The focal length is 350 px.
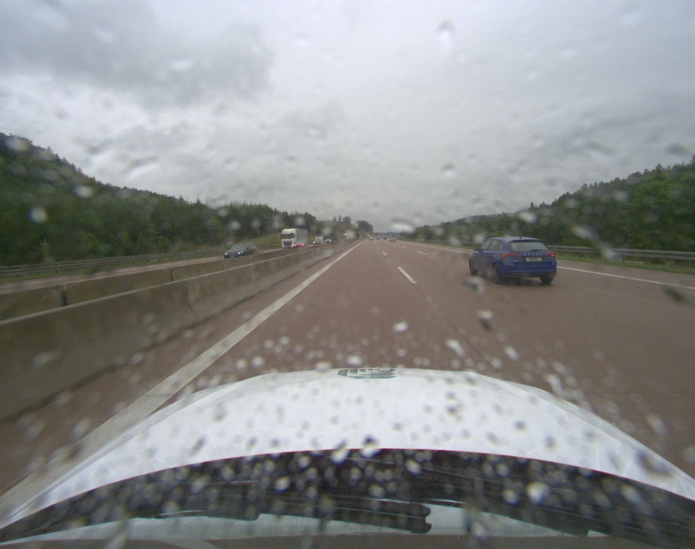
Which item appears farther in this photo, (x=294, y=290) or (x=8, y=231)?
(x=8, y=231)

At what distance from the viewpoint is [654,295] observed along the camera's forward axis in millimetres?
8294

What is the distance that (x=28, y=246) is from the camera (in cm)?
3924

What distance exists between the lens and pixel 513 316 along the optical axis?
6567 millimetres

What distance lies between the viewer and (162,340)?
5.41m

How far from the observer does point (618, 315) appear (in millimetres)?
6395

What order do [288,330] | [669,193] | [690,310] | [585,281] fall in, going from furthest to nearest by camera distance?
[669,193] > [585,281] > [690,310] > [288,330]

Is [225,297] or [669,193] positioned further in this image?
[669,193]

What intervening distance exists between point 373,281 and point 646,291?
7513 mm

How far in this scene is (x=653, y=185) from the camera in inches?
1624

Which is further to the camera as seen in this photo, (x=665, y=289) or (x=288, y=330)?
(x=665, y=289)

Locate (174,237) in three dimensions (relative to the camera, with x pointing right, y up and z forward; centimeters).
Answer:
(-3307, 718, 6884)

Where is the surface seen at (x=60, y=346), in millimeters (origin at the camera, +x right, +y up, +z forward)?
(-2947, -714, 3870)

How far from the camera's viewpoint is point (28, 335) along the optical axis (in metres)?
3.59

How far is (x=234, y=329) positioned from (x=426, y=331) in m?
3.11

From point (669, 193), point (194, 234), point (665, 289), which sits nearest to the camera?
point (665, 289)

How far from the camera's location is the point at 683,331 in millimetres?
5287

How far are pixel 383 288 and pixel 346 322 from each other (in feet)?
12.9

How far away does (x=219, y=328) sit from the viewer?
620cm

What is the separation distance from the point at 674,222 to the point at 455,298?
156 ft

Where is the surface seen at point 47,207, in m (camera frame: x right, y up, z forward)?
(-41.92, 9.42, 50.55)

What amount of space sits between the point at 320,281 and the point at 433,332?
7159 millimetres

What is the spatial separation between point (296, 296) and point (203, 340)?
3.88m
